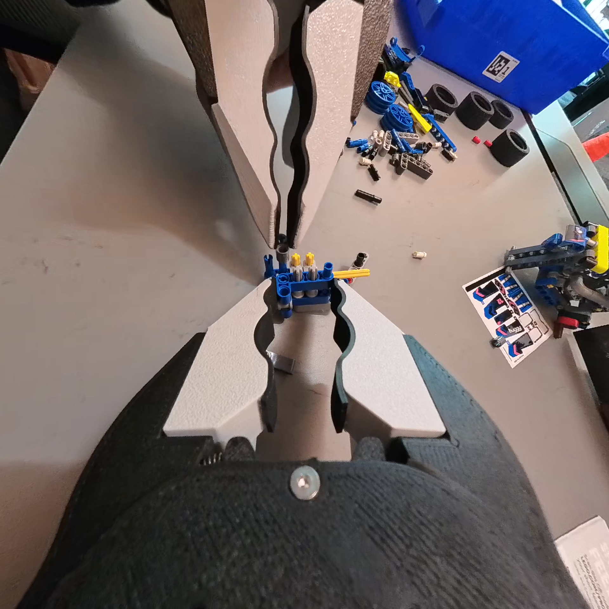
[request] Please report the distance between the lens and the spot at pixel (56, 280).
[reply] 5 inches
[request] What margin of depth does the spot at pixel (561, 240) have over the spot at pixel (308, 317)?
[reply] 2 inches
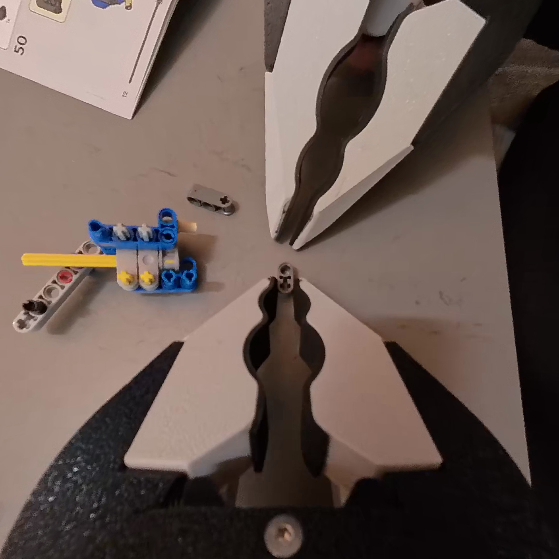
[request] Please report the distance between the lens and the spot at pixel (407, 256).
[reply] 6 inches
